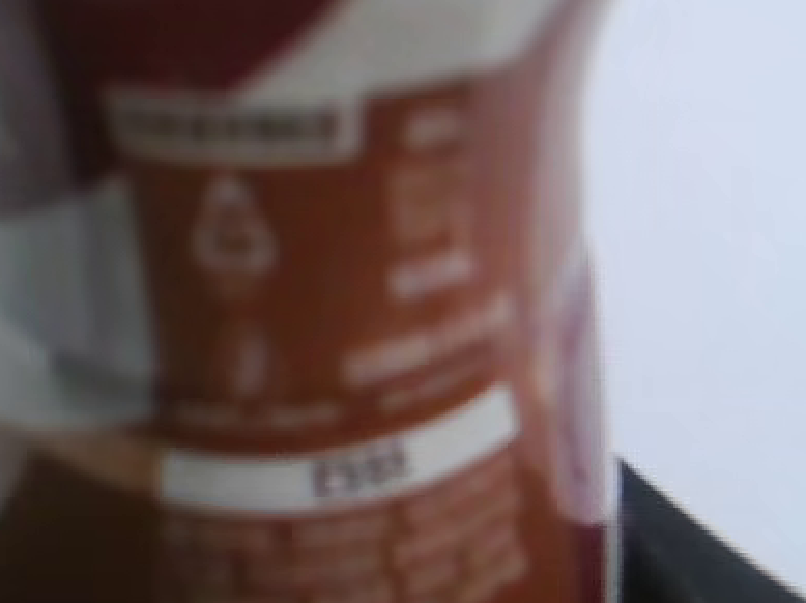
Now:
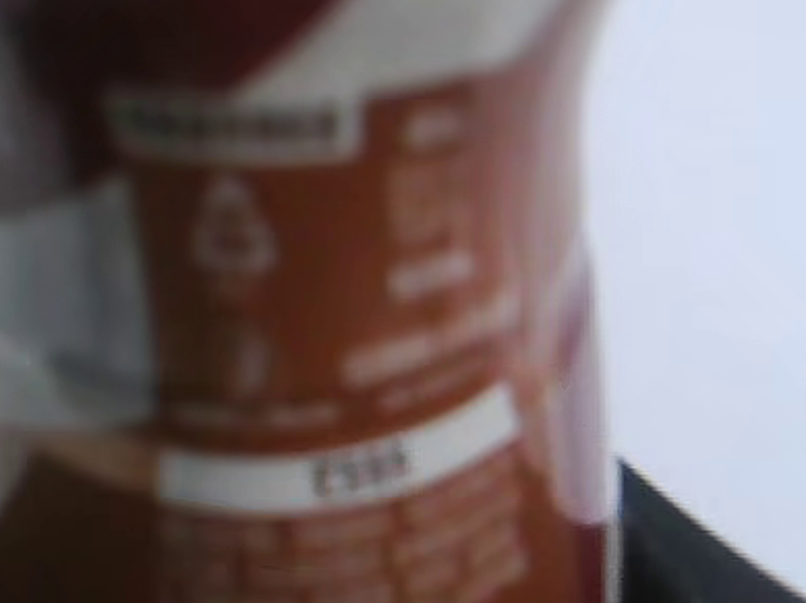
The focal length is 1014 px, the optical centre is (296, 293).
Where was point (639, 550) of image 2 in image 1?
on the gripper
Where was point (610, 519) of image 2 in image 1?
on the gripper
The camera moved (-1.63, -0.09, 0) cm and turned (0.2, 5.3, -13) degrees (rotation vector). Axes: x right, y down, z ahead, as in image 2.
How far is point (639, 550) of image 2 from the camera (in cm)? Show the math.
In image 1: it moves with the camera, so can't triangulate
Depth by eye ≈ 9.0 cm
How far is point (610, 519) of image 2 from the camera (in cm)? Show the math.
In image 1: it moves with the camera, so can't triangulate
Depth by eye ≈ 9.5 cm
